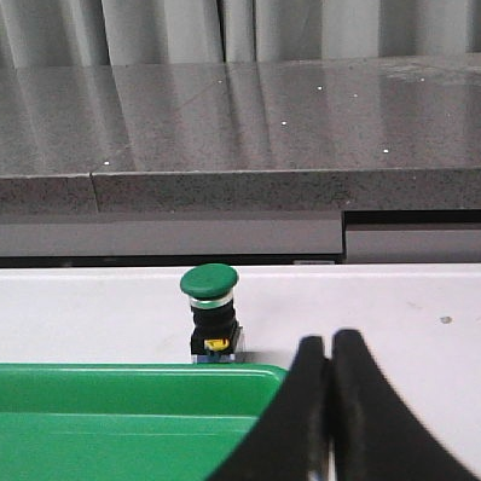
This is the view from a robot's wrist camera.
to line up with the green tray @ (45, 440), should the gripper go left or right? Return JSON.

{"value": "left"}

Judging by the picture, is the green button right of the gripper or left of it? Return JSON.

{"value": "left"}

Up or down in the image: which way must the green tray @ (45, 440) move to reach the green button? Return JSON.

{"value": "up"}

